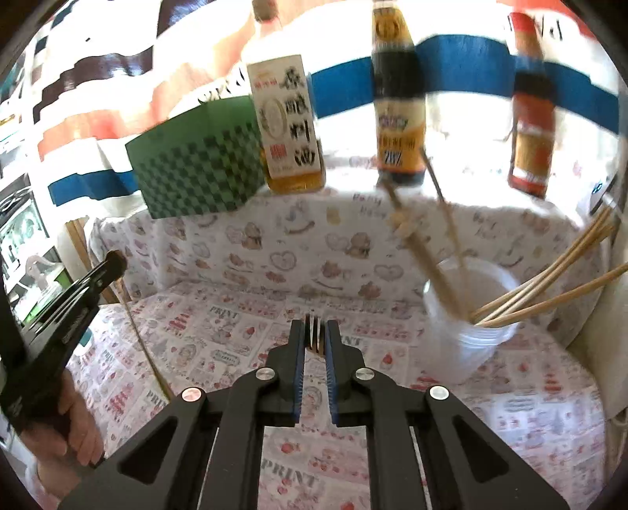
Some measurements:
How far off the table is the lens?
0.234 metres
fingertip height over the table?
0.130 metres
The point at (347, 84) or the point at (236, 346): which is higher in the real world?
The point at (347, 84)
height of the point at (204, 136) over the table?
0.236 metres
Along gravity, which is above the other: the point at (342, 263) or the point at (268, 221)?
The point at (268, 221)
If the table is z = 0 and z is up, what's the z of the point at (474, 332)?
0.097 metres
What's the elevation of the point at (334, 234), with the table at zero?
0.102 metres
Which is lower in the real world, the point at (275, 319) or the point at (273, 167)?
The point at (275, 319)
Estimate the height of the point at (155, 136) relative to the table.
0.259 metres
